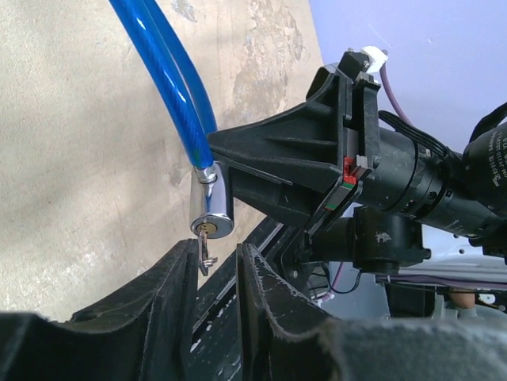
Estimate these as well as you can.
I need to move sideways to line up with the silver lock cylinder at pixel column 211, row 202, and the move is 0.5 cm left.
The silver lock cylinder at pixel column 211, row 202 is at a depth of 18.3 cm.
